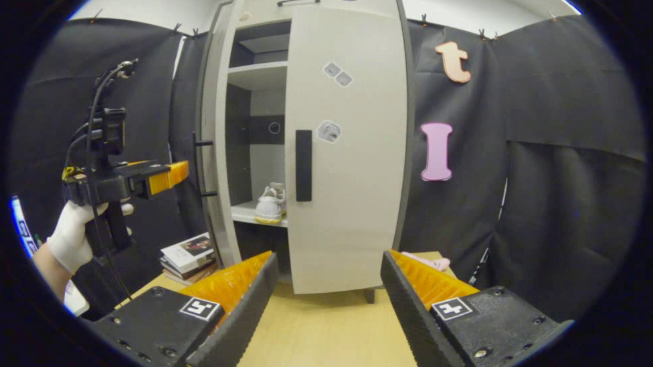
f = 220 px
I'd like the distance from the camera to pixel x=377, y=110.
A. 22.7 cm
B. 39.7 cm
B

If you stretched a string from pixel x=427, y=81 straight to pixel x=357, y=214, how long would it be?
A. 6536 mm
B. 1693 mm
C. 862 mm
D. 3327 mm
C

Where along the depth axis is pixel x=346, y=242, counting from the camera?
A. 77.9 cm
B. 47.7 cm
B

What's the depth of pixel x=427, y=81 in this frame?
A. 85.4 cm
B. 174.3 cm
A

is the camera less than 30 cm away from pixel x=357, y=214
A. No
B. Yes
A

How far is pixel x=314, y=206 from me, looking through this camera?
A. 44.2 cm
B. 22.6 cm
A

